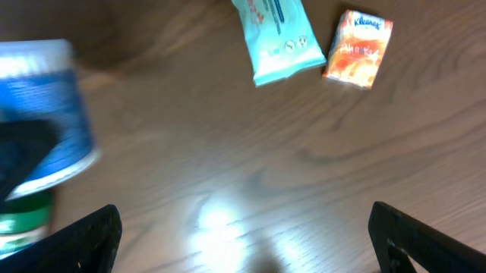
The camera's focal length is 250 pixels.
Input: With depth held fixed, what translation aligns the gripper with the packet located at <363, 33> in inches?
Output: Shift it 5 in to the right and 2 in up.
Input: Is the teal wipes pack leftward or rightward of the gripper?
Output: From what I can see, right.
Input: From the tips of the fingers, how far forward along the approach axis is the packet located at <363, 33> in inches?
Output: Close to 9 in.
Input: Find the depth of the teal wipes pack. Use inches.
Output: 11 in, roughly.
